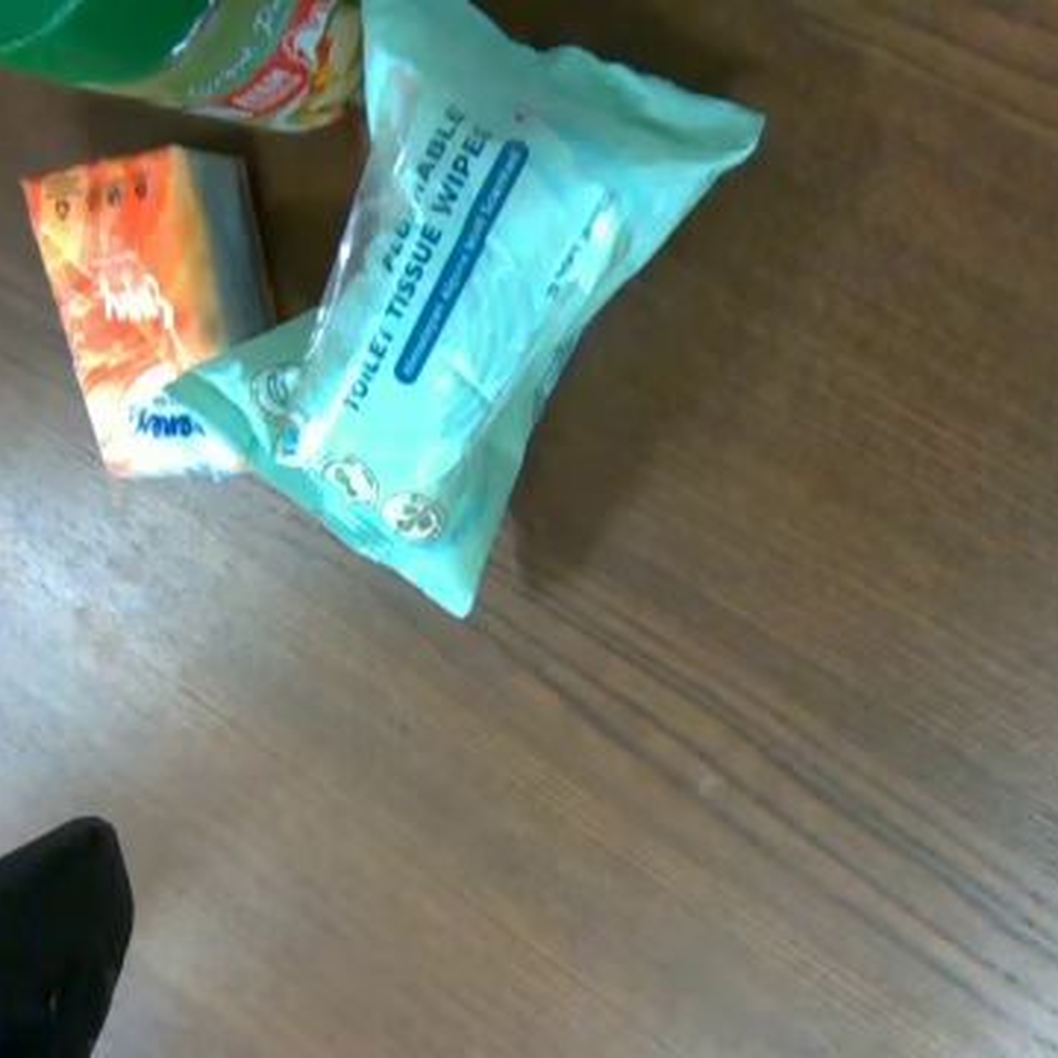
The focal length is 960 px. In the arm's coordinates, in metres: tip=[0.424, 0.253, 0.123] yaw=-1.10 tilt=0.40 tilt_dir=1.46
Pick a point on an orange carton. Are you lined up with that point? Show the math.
Orange carton: pixel (139, 218)
Going straight down, the gripper lands at: (792, 570)
Offset right in the picture ≈ -0.145 m
Offset up in the picture ≈ 0.077 m
Picture right, in the arm's axes = (cos(yaw), sin(yaw)) = (cos(-1.10), sin(-1.10)) = (0.454, -0.891)
Picture up, in the arm's axes = (-sin(yaw), cos(yaw)) = (0.891, 0.454)
Move = offset right × picture right + offset up × picture up = -0.145 × (0.454, -0.891) + 0.077 × (0.891, 0.454) = (0.003, 0.164) m
Target = tip + move = (0.424, 0.253) + (0.003, 0.164) = (0.427, 0.417) m
Distance to move = √(0.003² + 0.164²) = 0.164 m
Lined up (within 0.02 m)? 0.164 ≥ 0.02, so no
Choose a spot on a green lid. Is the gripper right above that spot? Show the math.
Green lid: pixel (66, 45)
Going straight down, the gripper lands at: (792, 570)
Offset right in the picture ≈ -0.107 m
Offset up in the picture ≈ 0.098 m
Picture right, in the arm's axes = (cos(yaw), sin(yaw)) = (cos(-1.10), sin(-1.10)) = (0.454, -0.891)
Picture up, in the arm's axes = (-sin(yaw), cos(yaw)) = (0.891, 0.454)
Move = offset right × picture right + offset up × picture up = -0.107 × (0.454, -0.891) + 0.098 × (0.891, 0.454) = (0.039, 0.140) m
Target = tip + move = (0.424, 0.253) + (0.039, 0.140) = (0.463, 0.393) m
Distance to move = √(0.039² + 0.140²) = 0.145 m
Lined up (within 0.02 m)? 0.145 ≥ 0.02, so no
